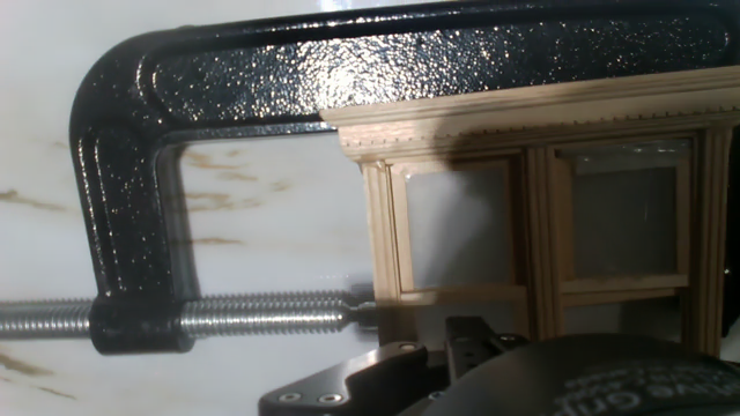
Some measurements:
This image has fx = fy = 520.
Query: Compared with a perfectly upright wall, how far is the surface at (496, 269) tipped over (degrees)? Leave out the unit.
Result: 86
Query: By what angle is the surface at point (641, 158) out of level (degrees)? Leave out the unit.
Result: 9
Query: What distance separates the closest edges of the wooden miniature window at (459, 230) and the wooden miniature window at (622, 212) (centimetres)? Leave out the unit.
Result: 1.2
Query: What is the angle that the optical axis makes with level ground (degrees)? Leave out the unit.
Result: 76
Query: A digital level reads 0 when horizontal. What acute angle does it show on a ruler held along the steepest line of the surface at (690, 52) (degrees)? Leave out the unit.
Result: 0
